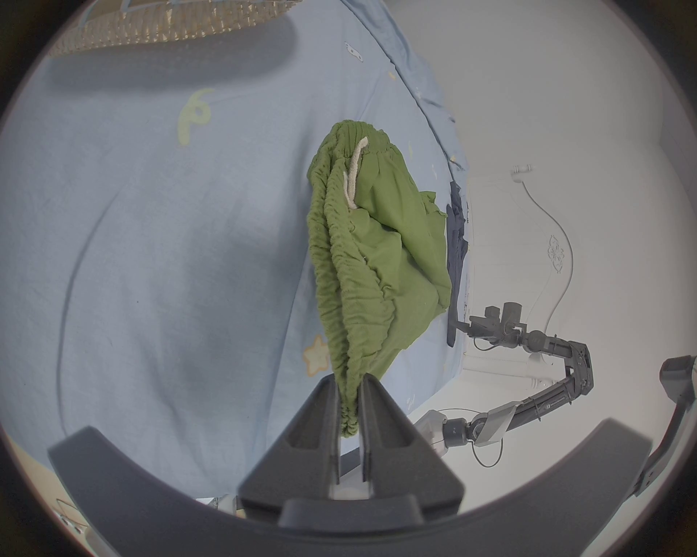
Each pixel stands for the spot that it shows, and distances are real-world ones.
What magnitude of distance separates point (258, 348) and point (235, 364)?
0.020 m

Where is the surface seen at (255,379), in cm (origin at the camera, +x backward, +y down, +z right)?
(-11.8, 7.3, -6.7)

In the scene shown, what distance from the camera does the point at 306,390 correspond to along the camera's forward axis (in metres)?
0.152

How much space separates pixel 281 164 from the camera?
134mm

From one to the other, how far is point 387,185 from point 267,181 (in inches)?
4.44

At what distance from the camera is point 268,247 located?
13.1 centimetres

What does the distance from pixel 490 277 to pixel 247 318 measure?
121.5 centimetres

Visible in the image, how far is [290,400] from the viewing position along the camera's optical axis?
0.138m

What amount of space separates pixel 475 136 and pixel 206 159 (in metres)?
2.043

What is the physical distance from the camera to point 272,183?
13.0 cm

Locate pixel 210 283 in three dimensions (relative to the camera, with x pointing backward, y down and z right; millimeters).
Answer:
(-99, 3, -85)

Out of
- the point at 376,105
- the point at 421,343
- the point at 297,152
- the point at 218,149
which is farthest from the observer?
the point at 421,343

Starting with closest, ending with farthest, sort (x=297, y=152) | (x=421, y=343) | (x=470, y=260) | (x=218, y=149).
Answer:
(x=218, y=149) < (x=297, y=152) < (x=421, y=343) < (x=470, y=260)

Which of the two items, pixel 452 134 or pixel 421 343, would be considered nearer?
pixel 421 343

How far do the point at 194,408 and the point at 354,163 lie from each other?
20.9cm

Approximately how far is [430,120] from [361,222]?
0.703 meters

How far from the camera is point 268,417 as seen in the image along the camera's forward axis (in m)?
0.121

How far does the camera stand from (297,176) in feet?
0.483

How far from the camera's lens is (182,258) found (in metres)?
0.086

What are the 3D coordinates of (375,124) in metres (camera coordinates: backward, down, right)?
(-0.246, -0.247, 0.043)

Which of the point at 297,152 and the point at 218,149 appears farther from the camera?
the point at 297,152

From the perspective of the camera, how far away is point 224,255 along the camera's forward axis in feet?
0.349
